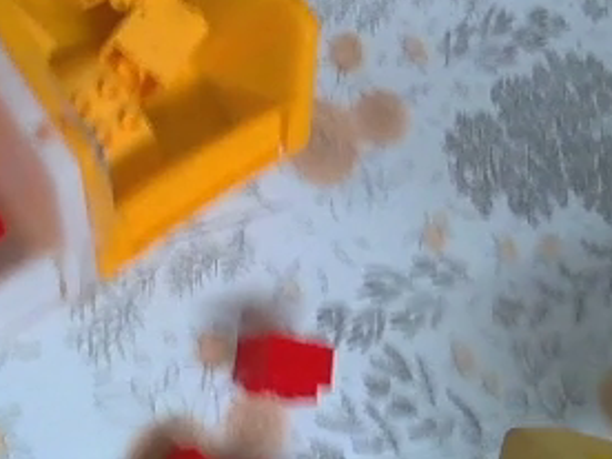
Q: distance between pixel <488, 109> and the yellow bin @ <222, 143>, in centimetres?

Approximately 19.9 cm.

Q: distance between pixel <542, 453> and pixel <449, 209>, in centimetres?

Approximately 38.4 cm.

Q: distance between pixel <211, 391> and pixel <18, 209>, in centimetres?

Approximately 11.9 cm.

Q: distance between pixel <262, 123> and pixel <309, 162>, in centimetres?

Approximately 6.5 cm.

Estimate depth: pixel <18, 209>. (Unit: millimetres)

Approximately 320 mm.

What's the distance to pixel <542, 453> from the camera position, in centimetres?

Approximately 9.0 cm.

